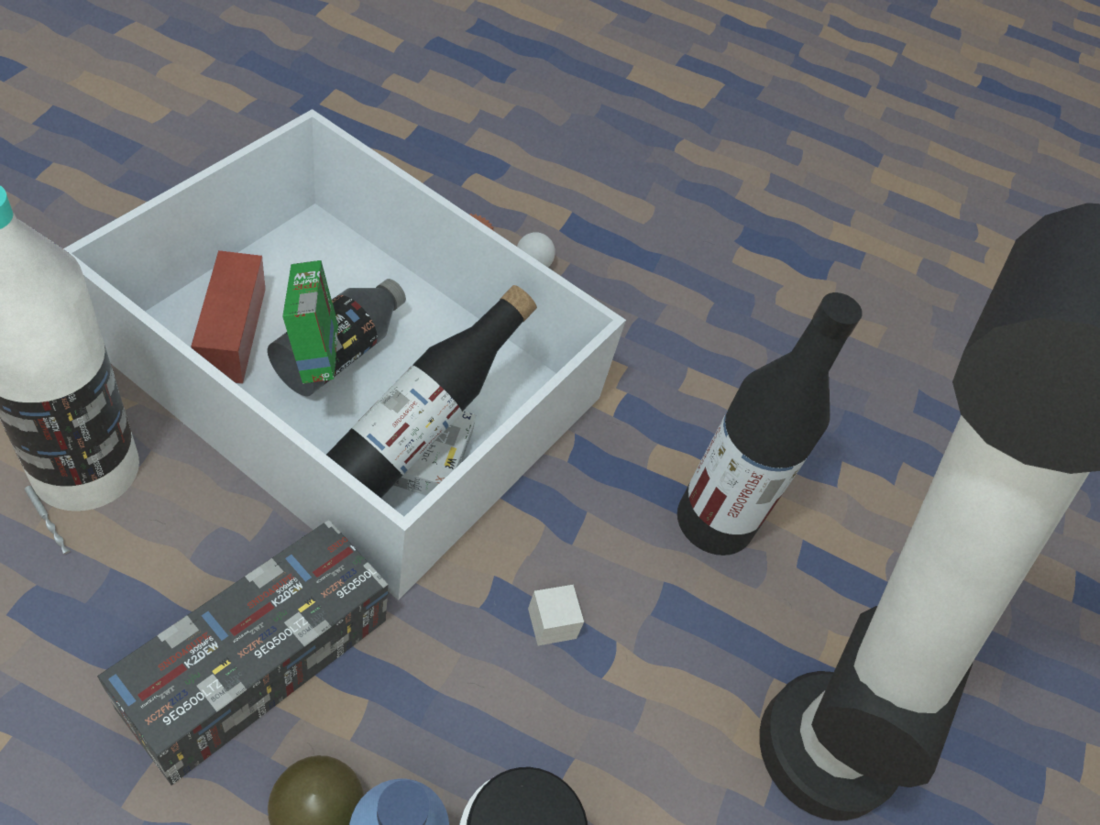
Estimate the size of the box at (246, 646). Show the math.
Actual span ≈ 20.1 cm
Edge pixels: (132, 732), (365, 559)
Span in the image = √((365 - 132)² + (732 - 559)²) = 290 px
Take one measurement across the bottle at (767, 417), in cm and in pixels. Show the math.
Actual span ≈ 7.3 cm
Edge pixels: (735, 396), (812, 448)
Span in the image = √((812 - 735)² + (448 - 396)²) = 93 px
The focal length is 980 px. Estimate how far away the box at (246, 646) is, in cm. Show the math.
Distance from the camera = focal length × actual span / span in the image = 980 × 20.1 / 290 = 67.9 cm
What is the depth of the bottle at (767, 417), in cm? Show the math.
Distance from the camera = focal length × actual span / span in the image = 980 × 7.3 / 93 = 76.9 cm
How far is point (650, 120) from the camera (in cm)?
128.9
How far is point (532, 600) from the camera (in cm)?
83.2
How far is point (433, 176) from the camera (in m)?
1.155
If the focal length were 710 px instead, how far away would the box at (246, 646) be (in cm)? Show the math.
Distance from the camera = focal length × actual span / span in the image = 710 × 20.1 / 290 = 49.2 cm
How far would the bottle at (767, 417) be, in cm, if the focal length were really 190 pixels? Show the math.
Distance from the camera = focal length × actual span / span in the image = 190 × 7.3 / 93 = 14.9 cm
